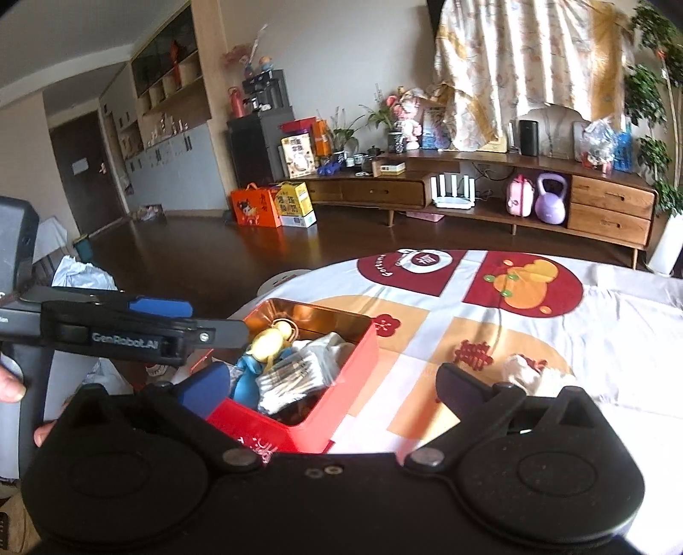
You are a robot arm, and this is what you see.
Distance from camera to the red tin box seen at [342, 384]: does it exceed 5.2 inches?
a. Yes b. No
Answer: a
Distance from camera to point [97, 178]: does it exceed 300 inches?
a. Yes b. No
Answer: b
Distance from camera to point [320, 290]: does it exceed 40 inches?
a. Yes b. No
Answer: b
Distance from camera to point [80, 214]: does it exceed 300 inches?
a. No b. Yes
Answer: a
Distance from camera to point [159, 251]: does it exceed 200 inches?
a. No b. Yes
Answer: a
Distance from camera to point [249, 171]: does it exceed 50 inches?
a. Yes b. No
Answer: a
